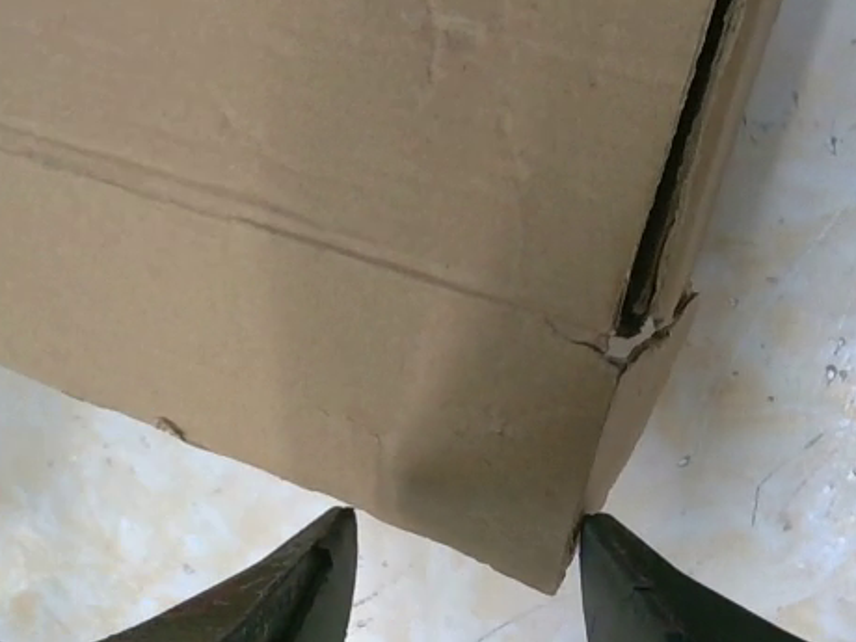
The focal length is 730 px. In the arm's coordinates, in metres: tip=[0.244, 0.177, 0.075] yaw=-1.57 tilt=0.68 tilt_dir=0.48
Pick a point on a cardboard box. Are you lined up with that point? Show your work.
Cardboard box: pixel (363, 229)
Going straight down, the gripper lands at: (460, 530)
Offset right in the picture ≈ -0.015 m
Offset up in the picture ≈ 0.060 m
Picture right, in the arm's axes = (cos(yaw), sin(yaw)) = (cos(-1.57), sin(-1.57)) = (0.001, -1.000)
Picture up, in the arm's axes = (-sin(yaw), cos(yaw)) = (1.000, 0.001)
Move = offset right × picture right + offset up × picture up = -0.015 × (0.001, -1.000) + 0.060 × (1.000, 0.001) = (0.060, 0.015) m
New position = tip + move = (0.244, 0.177) + (0.060, 0.015) = (0.304, 0.192) m
Distance to move = √(0.060² + 0.015²) = 0.062 m
Lined up (within 0.02 m)? 0.062 ≥ 0.02, so no
